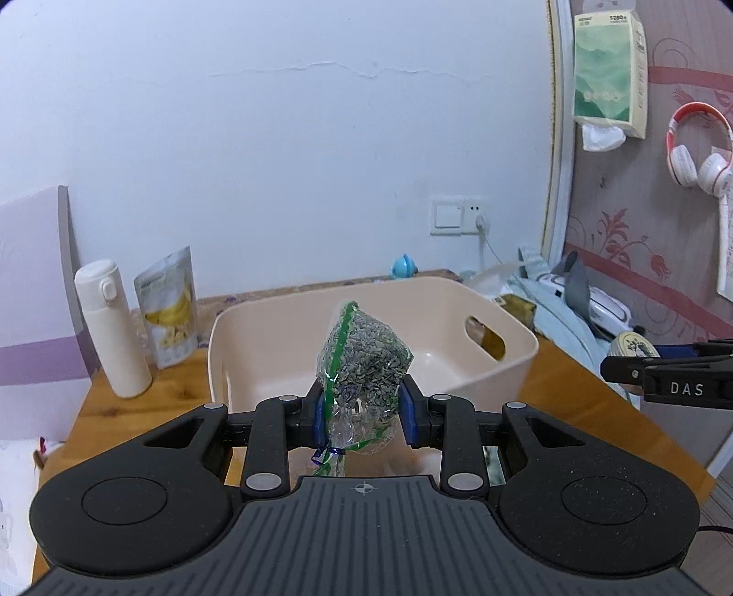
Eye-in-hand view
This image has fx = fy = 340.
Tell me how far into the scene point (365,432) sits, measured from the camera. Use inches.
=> 5.0 in
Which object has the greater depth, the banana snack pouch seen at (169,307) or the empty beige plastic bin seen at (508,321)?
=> the banana snack pouch
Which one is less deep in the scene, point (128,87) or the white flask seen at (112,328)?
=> the white flask seen at (112,328)
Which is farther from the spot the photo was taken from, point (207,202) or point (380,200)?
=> point (380,200)
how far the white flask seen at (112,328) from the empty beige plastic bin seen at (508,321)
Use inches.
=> 18.2 in
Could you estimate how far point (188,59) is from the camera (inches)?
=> 18.1 in
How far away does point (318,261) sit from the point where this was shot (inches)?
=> 28.2 in
